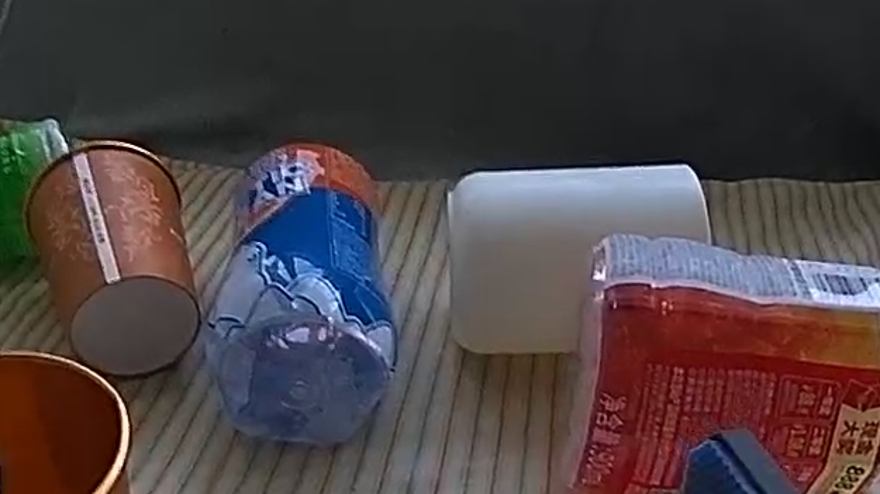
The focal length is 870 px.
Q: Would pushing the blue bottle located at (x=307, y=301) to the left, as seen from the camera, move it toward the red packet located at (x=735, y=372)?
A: no
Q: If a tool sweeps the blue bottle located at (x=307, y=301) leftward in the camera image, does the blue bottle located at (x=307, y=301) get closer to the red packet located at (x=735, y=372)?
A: no
